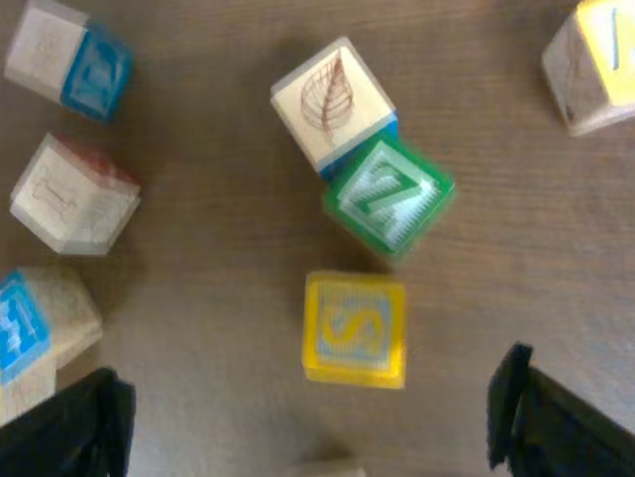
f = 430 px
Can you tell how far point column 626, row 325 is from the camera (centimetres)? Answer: I'd say 15.3 cm.
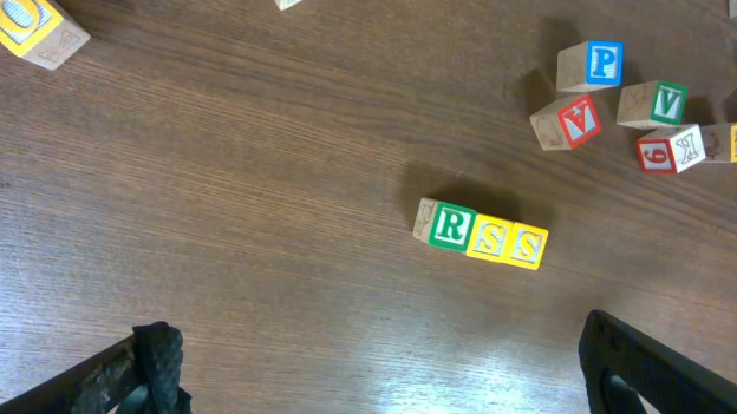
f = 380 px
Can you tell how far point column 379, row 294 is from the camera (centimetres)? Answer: I'd say 28.7 cm.
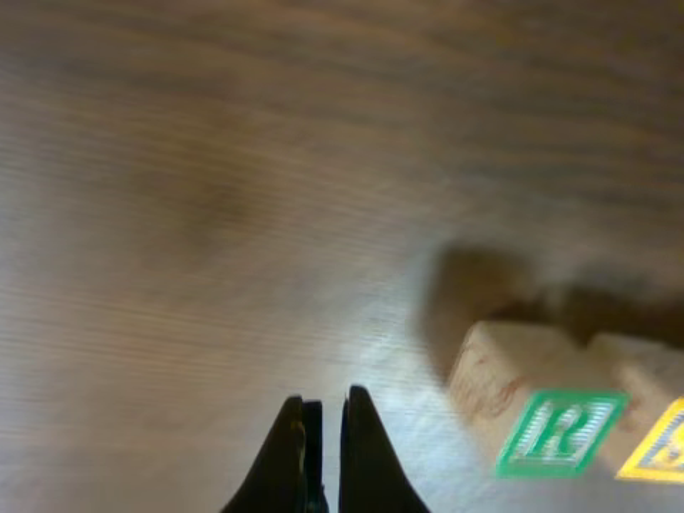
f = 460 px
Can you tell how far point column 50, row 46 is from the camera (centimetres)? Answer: I'd say 8.8 cm.
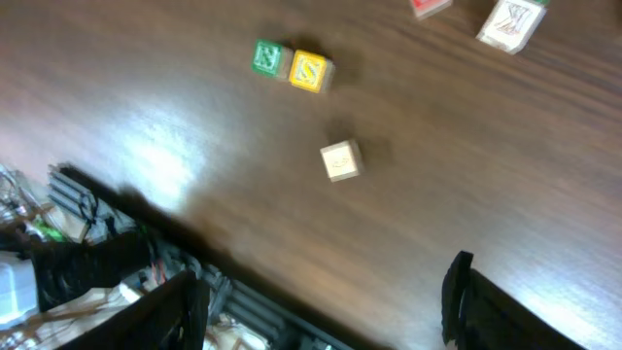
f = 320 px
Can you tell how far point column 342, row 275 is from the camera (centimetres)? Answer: I'd say 36.7 cm.
